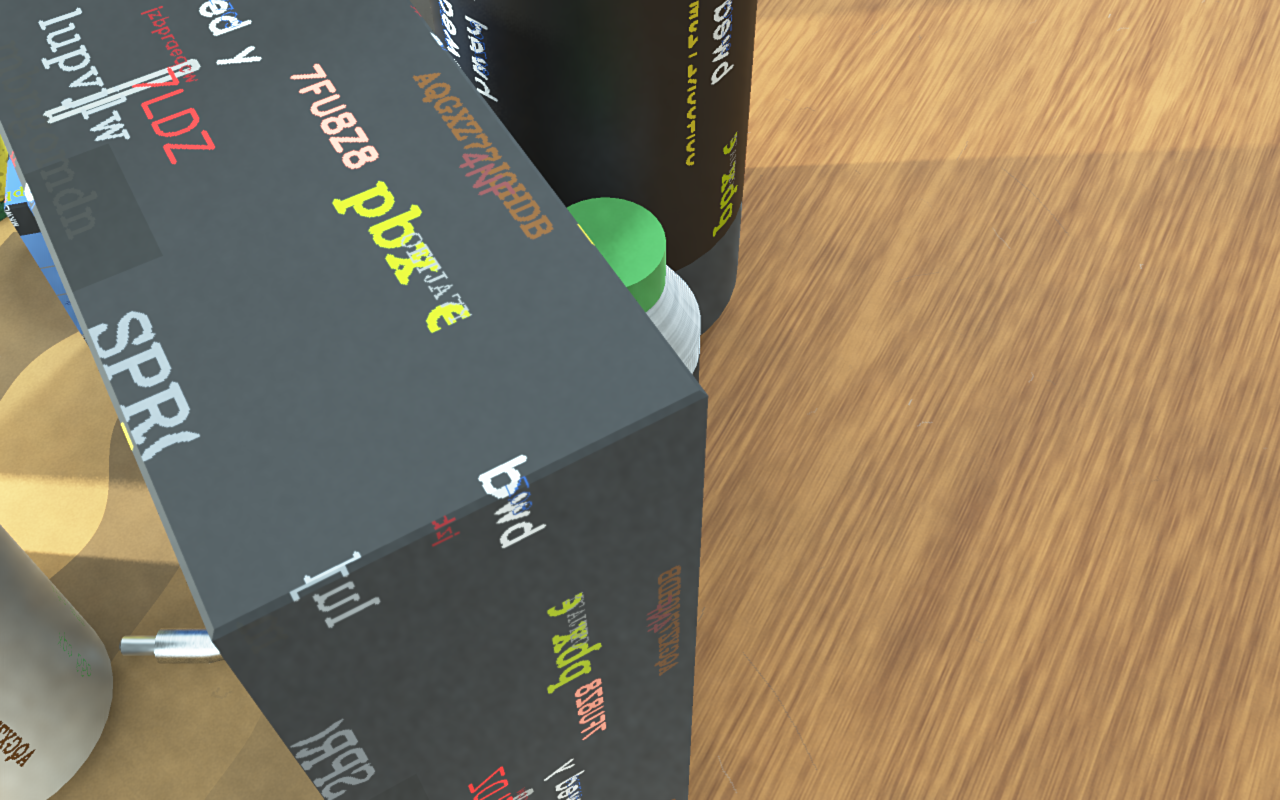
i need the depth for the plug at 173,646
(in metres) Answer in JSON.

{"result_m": 0.342}

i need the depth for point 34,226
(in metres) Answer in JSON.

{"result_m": 0.326}

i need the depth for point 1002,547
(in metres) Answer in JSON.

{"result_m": 0.367}

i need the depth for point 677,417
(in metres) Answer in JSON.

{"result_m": 0.153}

